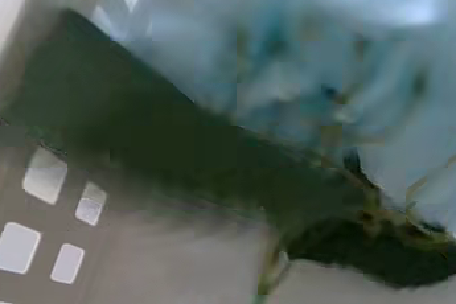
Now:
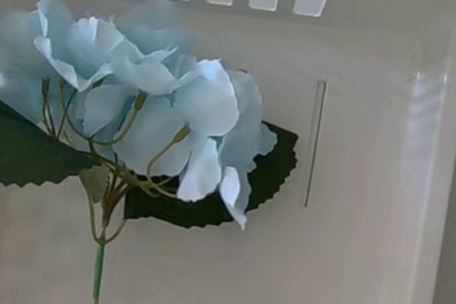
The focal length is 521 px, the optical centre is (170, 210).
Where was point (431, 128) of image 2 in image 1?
out of view
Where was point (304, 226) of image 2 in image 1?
out of view
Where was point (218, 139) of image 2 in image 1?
out of view
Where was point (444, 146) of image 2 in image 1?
out of view
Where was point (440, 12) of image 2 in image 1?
out of view
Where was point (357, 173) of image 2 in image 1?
out of view
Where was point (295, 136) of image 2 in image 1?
out of view
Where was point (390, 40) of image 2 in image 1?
out of view
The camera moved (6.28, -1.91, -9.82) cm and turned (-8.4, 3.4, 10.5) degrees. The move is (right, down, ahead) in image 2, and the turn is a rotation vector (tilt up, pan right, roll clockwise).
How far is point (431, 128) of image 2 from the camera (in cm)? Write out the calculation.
Match in image 1: out of view, so can't triangulate
Depth by eye: about 27.7 cm
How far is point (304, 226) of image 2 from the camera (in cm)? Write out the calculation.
Match in image 1: out of view, so can't triangulate
Depth by eye: about 30.3 cm
